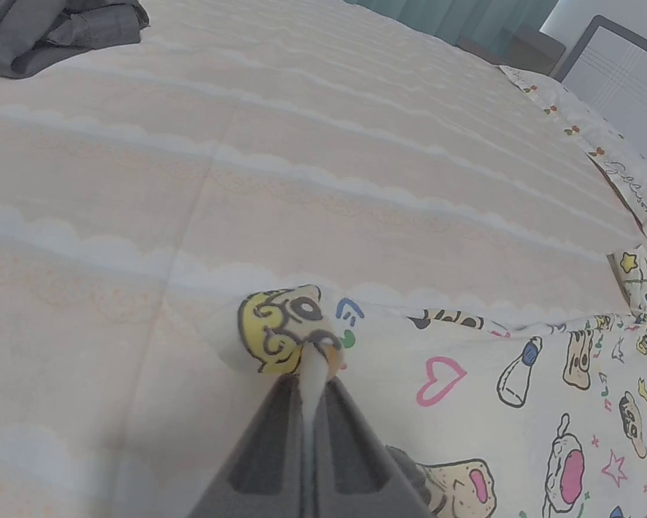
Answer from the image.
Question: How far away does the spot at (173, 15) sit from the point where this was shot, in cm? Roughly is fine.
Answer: Approximately 27 centimeters.

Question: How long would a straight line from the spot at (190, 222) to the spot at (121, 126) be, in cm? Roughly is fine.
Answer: Approximately 9 centimeters.

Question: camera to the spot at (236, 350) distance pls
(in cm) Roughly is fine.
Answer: Approximately 10 centimeters.

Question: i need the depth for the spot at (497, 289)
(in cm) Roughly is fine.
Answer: Approximately 17 centimeters.

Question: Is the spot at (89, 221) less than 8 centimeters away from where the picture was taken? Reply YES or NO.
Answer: NO.

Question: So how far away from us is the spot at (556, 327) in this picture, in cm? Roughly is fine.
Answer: Approximately 16 centimeters.

